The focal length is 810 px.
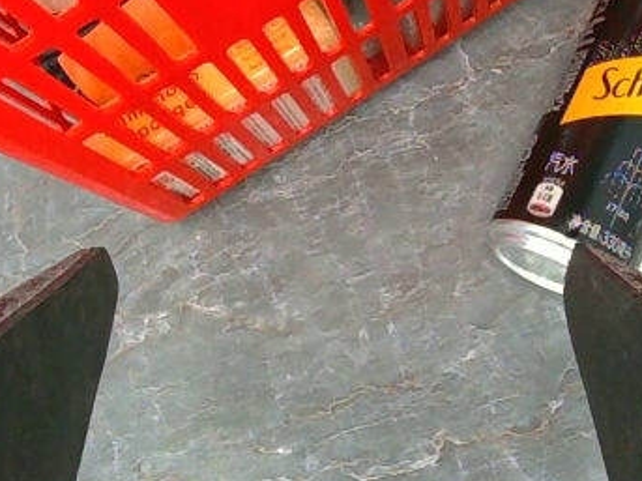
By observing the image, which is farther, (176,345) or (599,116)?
(176,345)

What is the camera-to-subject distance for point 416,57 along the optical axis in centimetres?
35.9

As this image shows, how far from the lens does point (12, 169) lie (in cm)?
41.9

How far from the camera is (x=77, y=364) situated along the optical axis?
0.13 m

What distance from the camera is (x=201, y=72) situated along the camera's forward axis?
28.6cm

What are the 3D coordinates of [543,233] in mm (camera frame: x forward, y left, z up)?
(284, -79, 3)

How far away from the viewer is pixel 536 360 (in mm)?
324

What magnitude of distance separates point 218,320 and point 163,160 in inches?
3.32

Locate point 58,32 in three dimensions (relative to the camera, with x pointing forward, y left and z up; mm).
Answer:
(223, 73, 58)

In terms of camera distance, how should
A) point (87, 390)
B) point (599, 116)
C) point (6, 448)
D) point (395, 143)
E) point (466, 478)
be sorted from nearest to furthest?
point (6, 448), point (87, 390), point (599, 116), point (466, 478), point (395, 143)

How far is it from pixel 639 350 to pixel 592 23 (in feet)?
0.77

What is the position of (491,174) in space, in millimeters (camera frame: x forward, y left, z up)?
(353, -75, 29)

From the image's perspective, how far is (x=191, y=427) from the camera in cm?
35.2

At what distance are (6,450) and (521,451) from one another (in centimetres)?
24.7

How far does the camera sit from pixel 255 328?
35.9 centimetres

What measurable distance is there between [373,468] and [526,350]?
77 millimetres

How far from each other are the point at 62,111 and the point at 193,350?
0.424 feet

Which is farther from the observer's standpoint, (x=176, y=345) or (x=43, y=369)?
(x=176, y=345)

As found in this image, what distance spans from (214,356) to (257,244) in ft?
0.17

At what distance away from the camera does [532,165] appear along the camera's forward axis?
0.973ft

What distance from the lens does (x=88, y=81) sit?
0.26 metres

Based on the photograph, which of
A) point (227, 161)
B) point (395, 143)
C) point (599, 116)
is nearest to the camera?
point (599, 116)
